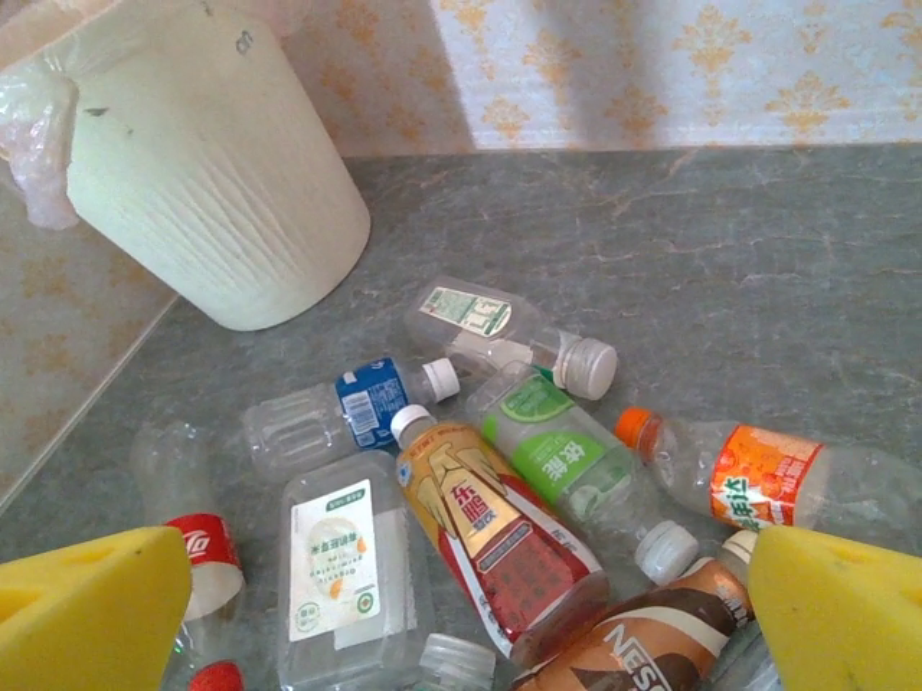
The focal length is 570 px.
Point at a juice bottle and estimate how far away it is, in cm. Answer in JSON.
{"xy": [536, 586], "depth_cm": 28.0}
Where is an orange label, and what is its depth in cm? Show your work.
Position in the image: (759, 471)
Endpoints: (745, 527), (776, 434)
Apparent span = √((776 − 745)² + (527 − 434)²) = 98 px
True span ≈ 5.1 cm
Depth = focal length × true span ÷ apparent span = 570 × 5.1 ÷ 98 = 29.7 cm
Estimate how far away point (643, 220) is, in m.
0.494
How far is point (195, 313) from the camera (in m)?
0.670
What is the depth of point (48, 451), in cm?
61.2
